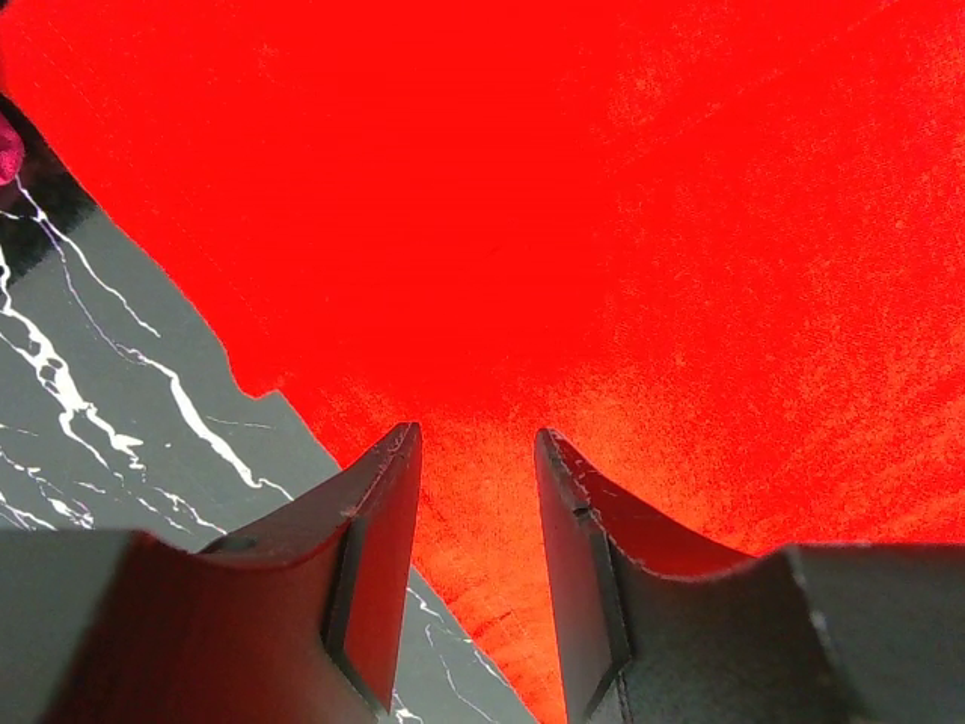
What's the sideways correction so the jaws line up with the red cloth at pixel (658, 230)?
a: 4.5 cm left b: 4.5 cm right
b

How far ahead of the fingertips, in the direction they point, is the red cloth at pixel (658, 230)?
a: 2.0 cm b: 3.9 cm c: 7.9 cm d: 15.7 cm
b

